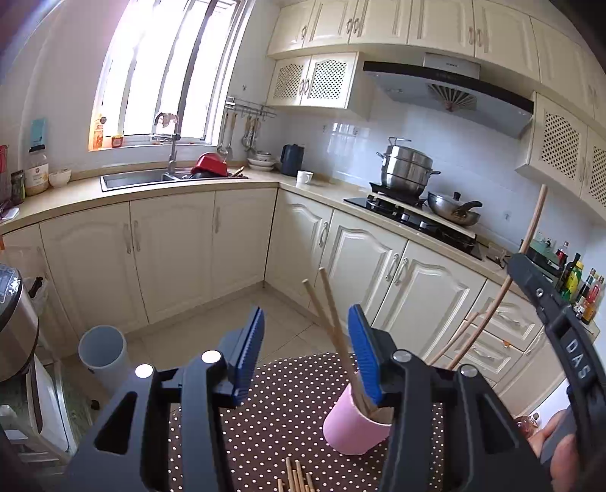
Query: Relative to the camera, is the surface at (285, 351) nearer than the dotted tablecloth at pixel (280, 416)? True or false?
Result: false
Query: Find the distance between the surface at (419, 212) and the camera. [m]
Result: around 1.013m
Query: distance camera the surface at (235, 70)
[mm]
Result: around 1251mm
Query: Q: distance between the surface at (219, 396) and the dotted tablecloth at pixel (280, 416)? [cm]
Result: around 25.4cm
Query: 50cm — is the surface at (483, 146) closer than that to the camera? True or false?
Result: false
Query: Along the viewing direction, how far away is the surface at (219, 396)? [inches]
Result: around 2.5in
